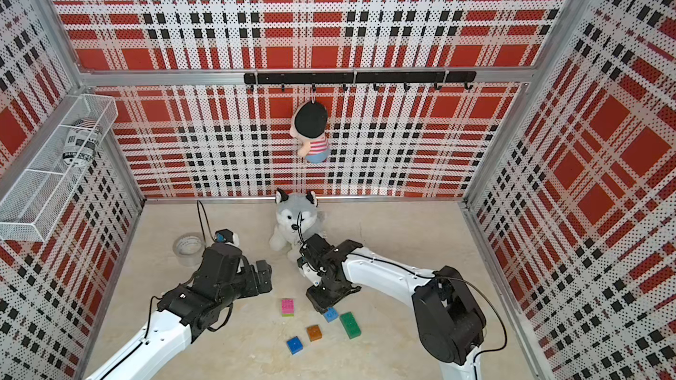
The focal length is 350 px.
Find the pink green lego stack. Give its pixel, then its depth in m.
(288, 307), 0.941 m
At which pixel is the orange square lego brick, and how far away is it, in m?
(313, 332), 0.912 m
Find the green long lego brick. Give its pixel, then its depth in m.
(349, 323), 0.930 m
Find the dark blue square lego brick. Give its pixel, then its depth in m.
(294, 344), 0.886 m
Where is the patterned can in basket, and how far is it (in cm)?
(83, 138), 78.8 cm
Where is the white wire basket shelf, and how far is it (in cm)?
(29, 210), 69.6 cm
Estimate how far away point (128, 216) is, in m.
1.240
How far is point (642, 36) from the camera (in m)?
0.663
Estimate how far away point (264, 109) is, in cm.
101.8
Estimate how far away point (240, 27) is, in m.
0.836
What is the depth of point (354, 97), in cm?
98.8
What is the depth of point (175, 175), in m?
1.206
